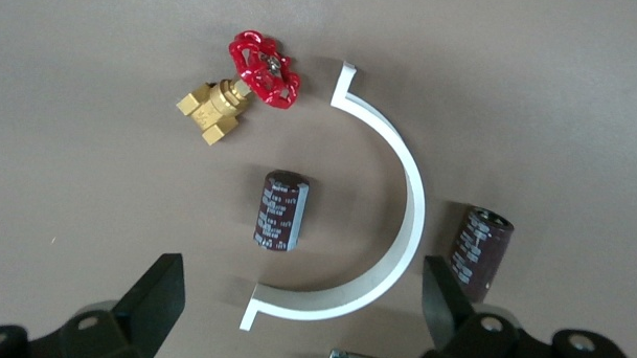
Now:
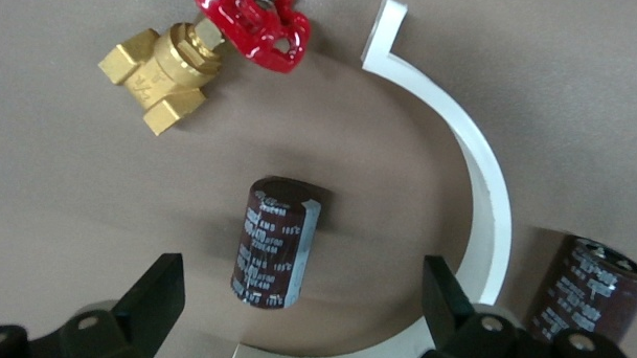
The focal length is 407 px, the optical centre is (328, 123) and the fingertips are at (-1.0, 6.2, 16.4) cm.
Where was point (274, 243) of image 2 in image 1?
[280, 209]
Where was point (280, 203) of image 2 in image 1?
[284, 185]
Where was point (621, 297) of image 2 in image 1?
[494, 240]
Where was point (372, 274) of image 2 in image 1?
[344, 231]
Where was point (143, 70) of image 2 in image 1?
[203, 107]
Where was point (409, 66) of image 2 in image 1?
[360, 102]
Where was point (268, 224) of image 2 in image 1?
[277, 197]
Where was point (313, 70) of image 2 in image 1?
[303, 104]
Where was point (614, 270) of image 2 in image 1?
[490, 224]
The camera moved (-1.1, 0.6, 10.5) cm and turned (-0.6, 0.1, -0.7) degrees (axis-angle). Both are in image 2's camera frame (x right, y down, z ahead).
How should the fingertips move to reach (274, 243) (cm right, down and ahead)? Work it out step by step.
In image 1: (280, 209)
Lens distortion: small
With the camera's turn undone = (280, 209) rotated by (0.6, -0.1, 0.7) degrees = (278, 204)
Parallax in y = 204 - 243 = -39 px
Pixels from centre = 204 - 123 = 81 px
Depth = (focal length · move down - pixels from centre · move ahead) / parallax = (407 · 0.6 - 81 · 10.5) / (-39) = (244.2 - 850.5) / (-39) = -606.3 / (-39) = 15.5 cm
Right of the camera = (x - centre x) · depth / focal length = (274 - 328) · 15.5 / 407 = -2.1 cm
Down from the camera = (y - centre y) · depth / focal length = (243 - 123) · 15.5 / 407 = 4.6 cm
From the fingertips = (right, down, depth) - fingertips = (-2.1, 4.6, 15.5) - (-1.0, 6.2, 16.4) = (-1.1, -1.6, -0.9) cm
Is that point where the fingertips would close? maybe
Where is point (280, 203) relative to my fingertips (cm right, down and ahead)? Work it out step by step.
In image 1: (284, 185)
Lens distortion: small
With the camera's turn undone = (284, 185) rotated by (0.6, -0.1, 0.7) degrees = (283, 180)
Parallax in y = 180 - 203 = -23 px
Pixels from centre = 180 - 123 = 57 px
Depth = (focal length · move down - pixels from centre · move ahead) / parallax = (407 · 0.6 - 57 · 10.5) / (-23) = (244.2 - 598.5) / (-23) = -354.3 / (-23) = 15.4 cm
Right of the camera = (x - centre x) · depth / focal length = (280 - 328) · 15.4 / 407 = -1.8 cm
Down from the camera = (y - centre y) · depth / focal length = (203 - 123) · 15.4 / 407 = 3.0 cm
From the fingertips = (right, down, depth) - fingertips = (-1.8, 3.0, 15.4) - (-1.0, 6.2, 16.4) = (-0.8, -3.2, -1.0) cm
Is that point where the fingertips would close? no
